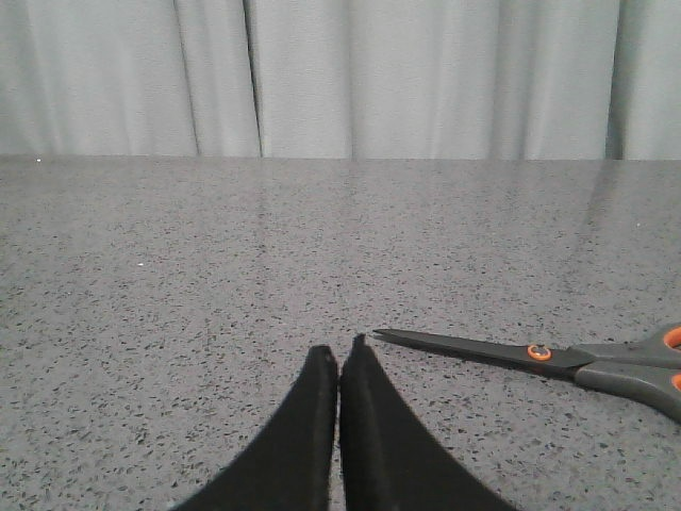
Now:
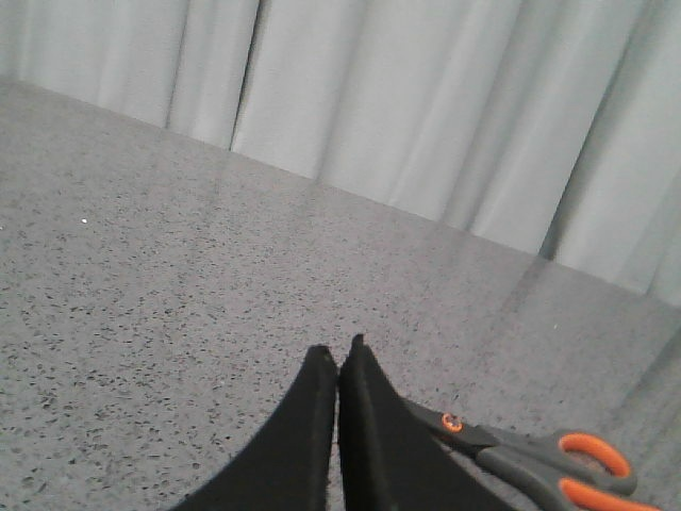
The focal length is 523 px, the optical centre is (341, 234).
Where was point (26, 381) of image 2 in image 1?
[118, 424]
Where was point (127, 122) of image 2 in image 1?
[161, 163]
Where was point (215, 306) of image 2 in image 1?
[277, 306]
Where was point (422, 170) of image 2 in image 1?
[454, 112]
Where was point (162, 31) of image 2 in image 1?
[163, 67]
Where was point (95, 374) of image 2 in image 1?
[178, 400]
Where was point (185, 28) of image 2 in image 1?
[183, 56]
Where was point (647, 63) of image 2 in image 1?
out of view
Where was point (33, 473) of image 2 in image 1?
[140, 504]
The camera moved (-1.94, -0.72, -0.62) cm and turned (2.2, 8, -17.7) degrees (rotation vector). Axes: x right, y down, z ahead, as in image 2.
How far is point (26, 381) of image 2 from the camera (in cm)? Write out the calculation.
In image 1: (118, 424)
Lens distortion: small
Without the rotation = (118, 424) rotated by (-2.2, -8, 17.7) degrees = (-34, 367)
Disparity in x = -34 - 26 = -60 px
Pixels from centre = -34 - 341 = -375 px
Depth = (focal length * move right - pixels from centre * move ahead) / disparity = (523 * (-1.94) - (-375) * (-0.62)) / (-60) = (-1014.62 - 232.5) / (-60) = -1247.12 / (-60) = 20.8 cm
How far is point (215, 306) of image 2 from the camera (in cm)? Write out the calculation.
In image 1: (277, 306)
Lens distortion: small
Without the rotation = (277, 306) rotated by (-2.2, -8, 17.7) degrees = (179, 294)
Disparity in x = 179 - 215 = -36 px
Pixels from centre = 179 - 341 = -162 px
Depth = (focal length * move right - pixels from centre * move ahead) / disparity = (523 * (-1.94) - (-162) * (-0.62)) / (-36) = (-1014.62 - 100.44) / (-36) = -1115.06 / (-36) = 31.0 cm
